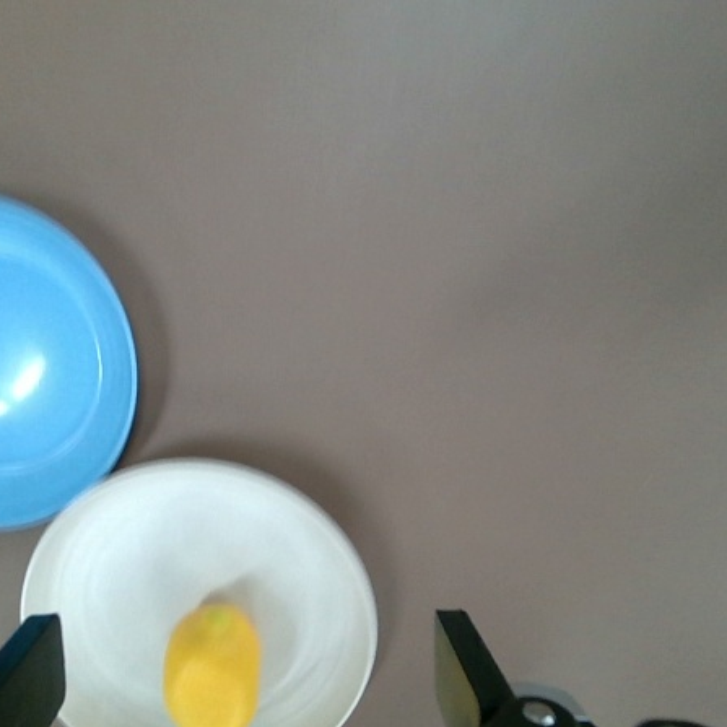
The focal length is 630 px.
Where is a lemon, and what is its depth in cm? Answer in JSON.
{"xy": [212, 662], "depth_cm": 34.7}
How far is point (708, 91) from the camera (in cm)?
33.8
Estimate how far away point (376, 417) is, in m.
0.383
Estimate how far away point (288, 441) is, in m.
0.387
